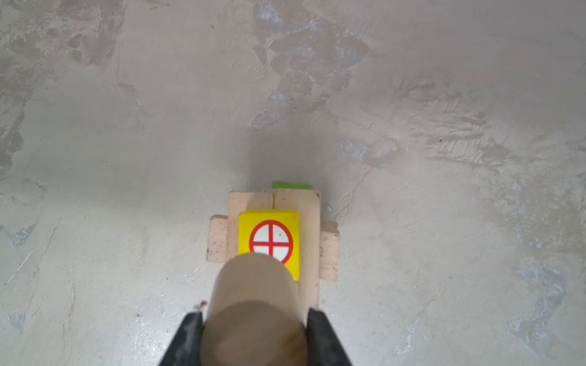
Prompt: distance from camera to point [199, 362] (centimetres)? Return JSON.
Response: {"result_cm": 9.0}

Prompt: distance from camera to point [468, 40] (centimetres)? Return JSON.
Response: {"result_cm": 28.2}

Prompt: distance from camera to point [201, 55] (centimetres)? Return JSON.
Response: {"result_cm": 29.1}

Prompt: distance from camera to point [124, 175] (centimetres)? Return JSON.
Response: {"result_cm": 29.3}

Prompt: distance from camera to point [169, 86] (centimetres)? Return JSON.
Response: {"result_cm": 29.2}

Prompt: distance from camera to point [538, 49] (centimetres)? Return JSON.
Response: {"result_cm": 28.0}

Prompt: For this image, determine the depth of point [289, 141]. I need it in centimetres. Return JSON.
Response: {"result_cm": 28.7}

